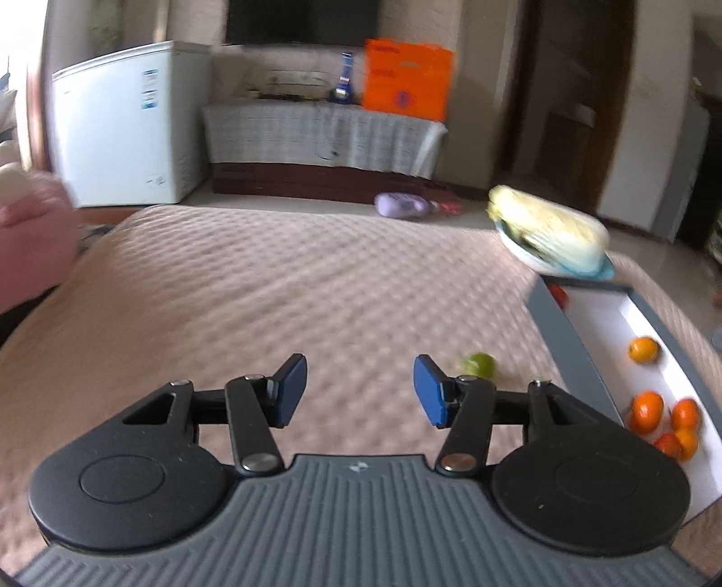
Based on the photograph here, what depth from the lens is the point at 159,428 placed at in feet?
0.210

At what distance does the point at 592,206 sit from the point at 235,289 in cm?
278.0

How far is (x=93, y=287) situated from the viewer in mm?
287

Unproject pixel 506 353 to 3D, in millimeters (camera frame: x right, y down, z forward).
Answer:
(137, 65, 290)

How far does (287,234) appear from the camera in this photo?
16.92 inches

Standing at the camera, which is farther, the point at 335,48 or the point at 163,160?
the point at 335,48

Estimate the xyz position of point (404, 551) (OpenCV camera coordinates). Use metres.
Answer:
(0.007, 0.041, 0.039)

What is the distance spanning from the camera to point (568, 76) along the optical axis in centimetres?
248.5

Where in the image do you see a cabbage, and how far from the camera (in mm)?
(548,230), 424 mm

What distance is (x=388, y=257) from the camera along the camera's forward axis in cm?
40.9

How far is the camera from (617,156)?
6.217ft

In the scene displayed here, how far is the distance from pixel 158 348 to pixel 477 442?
0.266 meters

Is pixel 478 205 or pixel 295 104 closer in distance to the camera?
pixel 295 104

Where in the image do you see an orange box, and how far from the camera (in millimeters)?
[406,84], 1408 millimeters

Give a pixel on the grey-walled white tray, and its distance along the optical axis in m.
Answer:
[560, 325], 0.280 m

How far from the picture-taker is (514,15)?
4.652 ft

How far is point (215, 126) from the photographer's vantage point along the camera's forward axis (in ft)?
4.944

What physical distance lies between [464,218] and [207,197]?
4.724 feet

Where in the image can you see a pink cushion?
[27, 244]

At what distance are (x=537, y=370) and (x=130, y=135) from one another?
1.834m

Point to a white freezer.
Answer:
(131, 122)

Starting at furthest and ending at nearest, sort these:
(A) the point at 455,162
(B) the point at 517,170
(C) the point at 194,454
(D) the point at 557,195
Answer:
(B) the point at 517,170 > (D) the point at 557,195 > (A) the point at 455,162 > (C) the point at 194,454

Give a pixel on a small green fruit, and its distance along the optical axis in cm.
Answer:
(479,364), 24.8 cm
